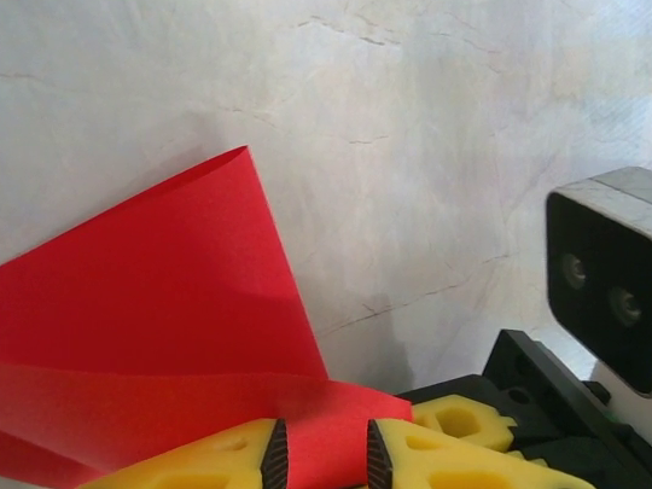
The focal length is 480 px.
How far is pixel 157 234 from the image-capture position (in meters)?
0.09

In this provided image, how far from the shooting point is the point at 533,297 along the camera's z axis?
0.25 meters

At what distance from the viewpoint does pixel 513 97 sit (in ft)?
0.65

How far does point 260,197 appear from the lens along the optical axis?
106mm

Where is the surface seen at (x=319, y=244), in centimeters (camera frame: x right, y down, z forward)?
(-0.2, 0.0, 12.8)

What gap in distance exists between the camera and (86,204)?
8.4cm

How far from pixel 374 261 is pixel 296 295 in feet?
0.12

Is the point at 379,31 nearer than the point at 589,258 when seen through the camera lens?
No

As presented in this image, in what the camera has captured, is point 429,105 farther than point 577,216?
Yes

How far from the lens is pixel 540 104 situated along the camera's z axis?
21.9cm

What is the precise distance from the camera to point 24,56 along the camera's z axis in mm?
74

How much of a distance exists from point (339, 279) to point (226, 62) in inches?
2.56

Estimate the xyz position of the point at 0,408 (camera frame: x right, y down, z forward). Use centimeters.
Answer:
(-5.2, 2.6, 7.4)

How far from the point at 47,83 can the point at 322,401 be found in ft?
0.25

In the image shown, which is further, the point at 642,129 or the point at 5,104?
the point at 642,129

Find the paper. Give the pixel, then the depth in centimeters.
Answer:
(124, 335), 8.8 centimeters

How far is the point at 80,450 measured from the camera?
0.269ft

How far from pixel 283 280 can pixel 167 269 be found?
0.03 meters
